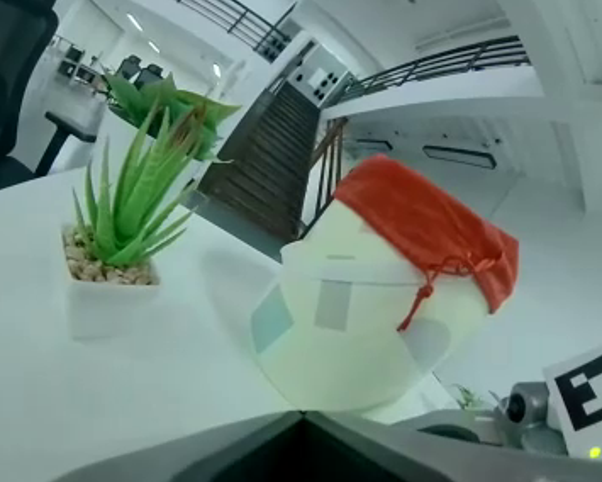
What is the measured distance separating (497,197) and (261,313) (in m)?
3.268

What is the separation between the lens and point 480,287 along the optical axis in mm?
144

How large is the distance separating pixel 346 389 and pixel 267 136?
3.949 m

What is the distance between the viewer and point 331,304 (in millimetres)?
170

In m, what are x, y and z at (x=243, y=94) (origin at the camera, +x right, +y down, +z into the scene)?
(-0.591, -1.557, 2.553)

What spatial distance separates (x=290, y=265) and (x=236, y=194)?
2.891m

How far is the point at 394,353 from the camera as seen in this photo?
0.154 m

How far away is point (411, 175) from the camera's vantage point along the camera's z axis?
0.164m

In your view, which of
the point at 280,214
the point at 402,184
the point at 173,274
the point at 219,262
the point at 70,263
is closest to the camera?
the point at 70,263

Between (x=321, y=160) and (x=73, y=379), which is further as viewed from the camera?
(x=321, y=160)

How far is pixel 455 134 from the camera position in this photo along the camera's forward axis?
2842 millimetres

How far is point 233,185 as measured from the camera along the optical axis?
9.692 feet

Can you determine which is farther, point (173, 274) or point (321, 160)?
point (321, 160)

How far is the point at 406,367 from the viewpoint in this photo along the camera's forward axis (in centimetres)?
15.6

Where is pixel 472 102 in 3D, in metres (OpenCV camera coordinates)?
(1.522, -1.302, 1.995)

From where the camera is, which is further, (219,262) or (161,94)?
(219,262)

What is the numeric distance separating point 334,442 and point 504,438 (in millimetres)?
122

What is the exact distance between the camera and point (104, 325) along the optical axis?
0.108 metres

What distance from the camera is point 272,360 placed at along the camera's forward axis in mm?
182

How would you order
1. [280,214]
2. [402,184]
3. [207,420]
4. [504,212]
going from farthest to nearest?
[280,214] → [504,212] → [402,184] → [207,420]

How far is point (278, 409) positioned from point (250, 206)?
9.707 ft

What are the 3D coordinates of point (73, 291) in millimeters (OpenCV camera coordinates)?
(-95, 17, 85)

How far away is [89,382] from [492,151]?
11.678ft
